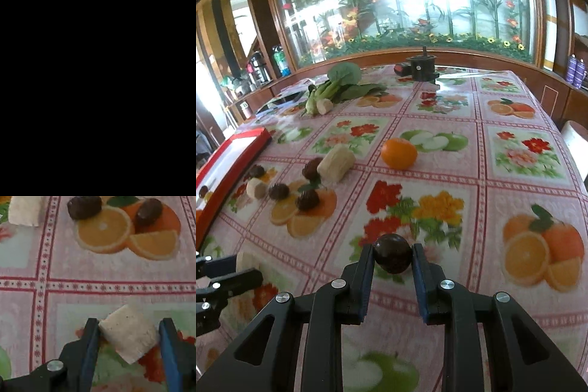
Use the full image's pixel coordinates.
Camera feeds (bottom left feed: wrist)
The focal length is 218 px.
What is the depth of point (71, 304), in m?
0.13
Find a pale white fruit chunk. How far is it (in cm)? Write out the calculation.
Location: (128, 333)
Edge pixels: (113, 312), (146, 353)
Size in pixels = sqrt((146 - 113)^2 + (353 - 312)^2) = 53 px
True size: about 2.7 cm
Depth = focal length * true size / size in pixels = 218 * 2.7 / 53 = 11.1 cm
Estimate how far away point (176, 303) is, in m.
0.15
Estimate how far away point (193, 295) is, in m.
0.15
